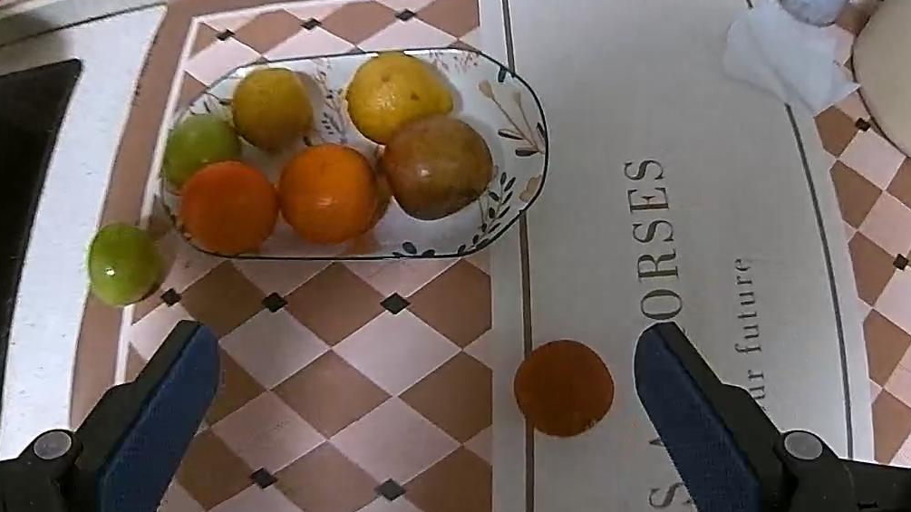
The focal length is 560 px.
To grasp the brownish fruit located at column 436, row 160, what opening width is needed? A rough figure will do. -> Approx. 63 millimeters
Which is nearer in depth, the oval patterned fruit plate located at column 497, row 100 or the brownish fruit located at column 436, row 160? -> The brownish fruit
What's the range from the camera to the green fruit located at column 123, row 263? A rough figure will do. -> Approx. 348 millimeters
